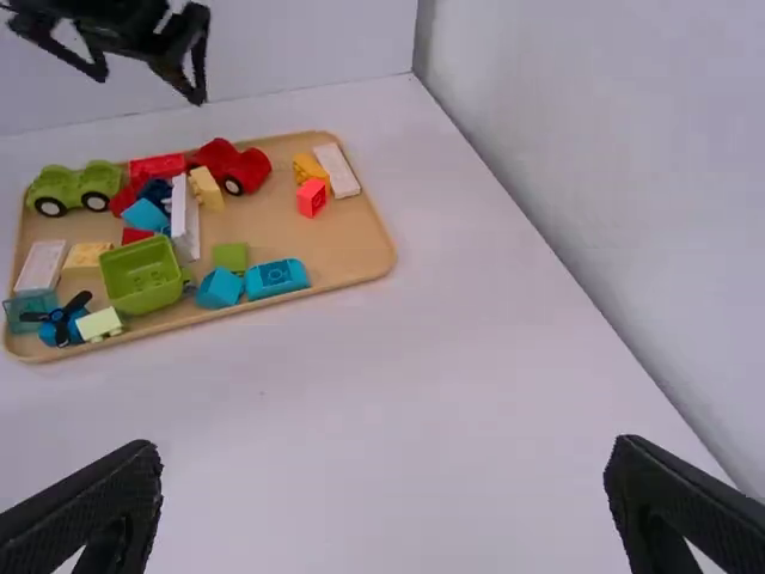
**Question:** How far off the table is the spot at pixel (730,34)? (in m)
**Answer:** approx. 0.249 metres

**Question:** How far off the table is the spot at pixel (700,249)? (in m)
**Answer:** approx. 0.113 metres

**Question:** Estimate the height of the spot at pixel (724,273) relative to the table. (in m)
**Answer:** approx. 0.112 metres

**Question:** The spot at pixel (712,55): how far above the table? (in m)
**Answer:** approx. 0.233 metres

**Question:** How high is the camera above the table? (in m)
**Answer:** approx. 0.386 metres

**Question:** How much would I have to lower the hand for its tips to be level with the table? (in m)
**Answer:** approx. 0.290 metres

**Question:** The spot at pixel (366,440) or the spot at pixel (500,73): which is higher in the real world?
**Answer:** the spot at pixel (500,73)

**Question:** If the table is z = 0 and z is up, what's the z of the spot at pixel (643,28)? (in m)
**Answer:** approx. 0.224 metres

